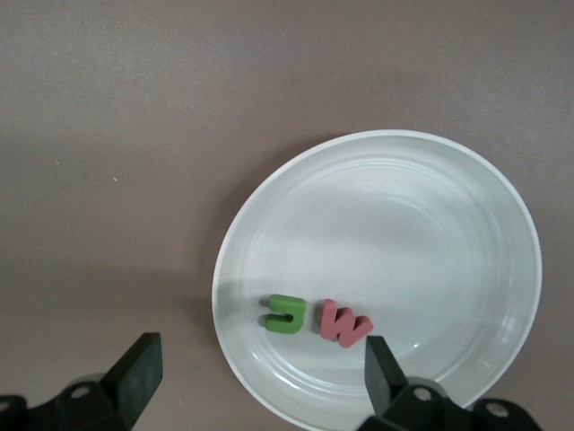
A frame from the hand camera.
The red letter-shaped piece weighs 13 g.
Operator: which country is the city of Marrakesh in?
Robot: Marrakesh is in Morocco.
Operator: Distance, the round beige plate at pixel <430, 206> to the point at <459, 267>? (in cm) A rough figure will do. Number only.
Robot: 5
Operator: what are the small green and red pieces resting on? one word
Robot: Plate
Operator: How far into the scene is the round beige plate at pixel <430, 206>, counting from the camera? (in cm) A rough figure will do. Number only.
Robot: 22
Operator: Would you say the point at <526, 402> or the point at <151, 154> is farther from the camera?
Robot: point at <526, 402>
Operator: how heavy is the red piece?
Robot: The red piece weighs 13 g.
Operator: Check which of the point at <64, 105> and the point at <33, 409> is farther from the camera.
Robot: point at <64, 105>
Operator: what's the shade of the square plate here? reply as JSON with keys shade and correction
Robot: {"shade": "white", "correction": "the plate is round, not square"}
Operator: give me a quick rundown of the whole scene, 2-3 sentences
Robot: A round white plate sits on a plain brownish-grey surface. Two small pieces, one green and one red, lie on the plate. Two dark gripper fingers reach in from the bottom edge of the view.
